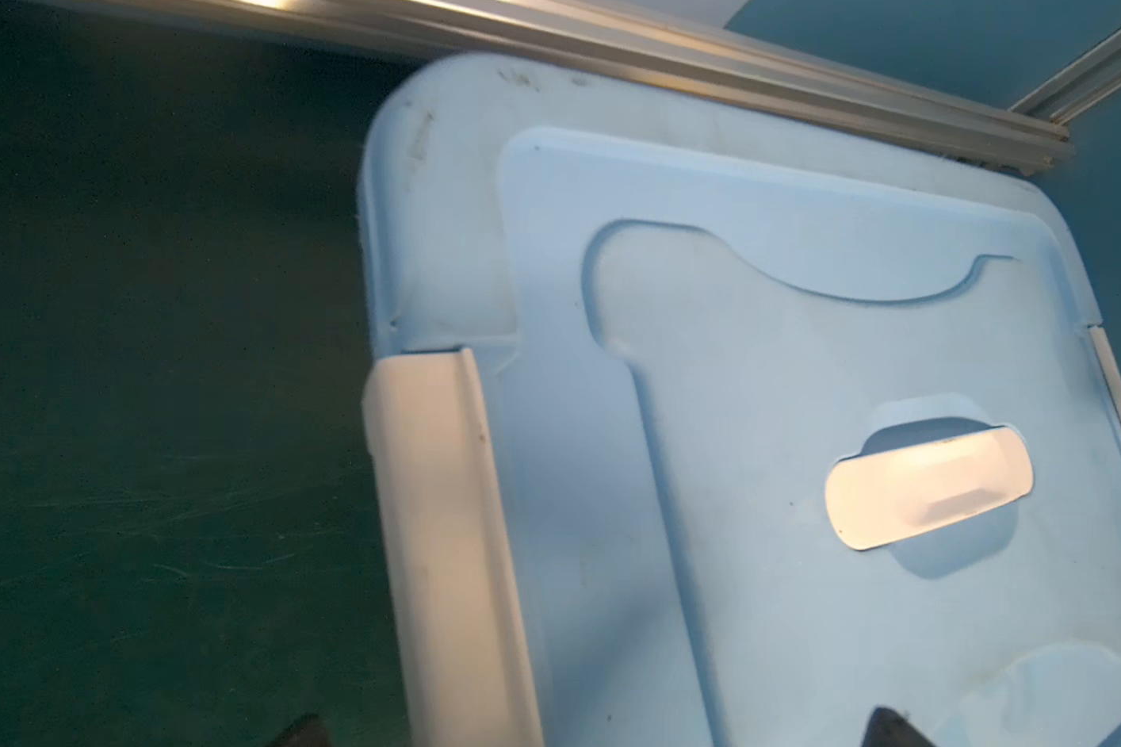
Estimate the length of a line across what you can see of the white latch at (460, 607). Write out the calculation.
True size ≈ 2.2 cm
Opposite edges: (395, 618), (518, 598)
Size in pixels = sqrt((518 - 395)^2 + (618 - 598)^2) = 125 px
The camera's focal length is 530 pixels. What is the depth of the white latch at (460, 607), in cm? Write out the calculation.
Distance from the camera = focal length * true size / size in pixels = 530 * 2.2 / 125 = 9.3 cm
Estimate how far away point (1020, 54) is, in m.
0.482
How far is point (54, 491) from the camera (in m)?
0.206
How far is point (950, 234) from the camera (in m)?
0.207
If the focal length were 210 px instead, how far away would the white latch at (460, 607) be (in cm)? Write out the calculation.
Distance from the camera = focal length * true size / size in pixels = 210 * 2.2 / 125 = 3.7 cm
